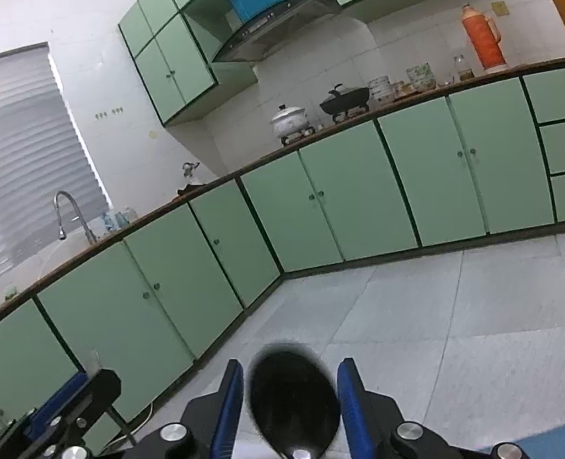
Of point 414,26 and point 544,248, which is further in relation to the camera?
point 414,26

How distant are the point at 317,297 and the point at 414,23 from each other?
1.734 metres

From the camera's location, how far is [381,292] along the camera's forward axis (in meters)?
1.513

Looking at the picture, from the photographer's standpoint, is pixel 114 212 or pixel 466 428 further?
pixel 114 212

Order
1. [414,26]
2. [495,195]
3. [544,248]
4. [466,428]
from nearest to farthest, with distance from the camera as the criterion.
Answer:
[466,428], [544,248], [495,195], [414,26]

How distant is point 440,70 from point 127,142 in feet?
6.748

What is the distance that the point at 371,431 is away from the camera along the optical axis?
0.072m

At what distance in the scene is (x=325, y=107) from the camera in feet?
6.074

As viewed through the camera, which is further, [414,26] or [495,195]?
[414,26]

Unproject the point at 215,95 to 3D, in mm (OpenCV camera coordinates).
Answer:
(-470, -962, 2237)

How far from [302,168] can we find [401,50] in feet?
3.224

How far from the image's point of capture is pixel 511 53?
4.664ft

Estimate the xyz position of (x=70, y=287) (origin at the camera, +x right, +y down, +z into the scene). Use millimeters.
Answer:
(-871, 205, 1177)

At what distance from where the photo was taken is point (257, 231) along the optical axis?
214.1cm

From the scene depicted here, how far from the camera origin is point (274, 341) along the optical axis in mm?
1511

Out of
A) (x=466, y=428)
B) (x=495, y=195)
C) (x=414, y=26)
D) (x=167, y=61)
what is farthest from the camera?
(x=167, y=61)

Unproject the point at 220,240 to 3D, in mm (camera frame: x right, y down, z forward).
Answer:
(-346, 58, 1885)

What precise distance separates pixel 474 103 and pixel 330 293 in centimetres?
119.7

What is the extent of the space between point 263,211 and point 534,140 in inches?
62.10

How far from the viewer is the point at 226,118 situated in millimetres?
2632

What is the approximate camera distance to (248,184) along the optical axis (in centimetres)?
209.0

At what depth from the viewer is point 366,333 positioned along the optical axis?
1258mm

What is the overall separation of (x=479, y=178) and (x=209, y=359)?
1.594 m
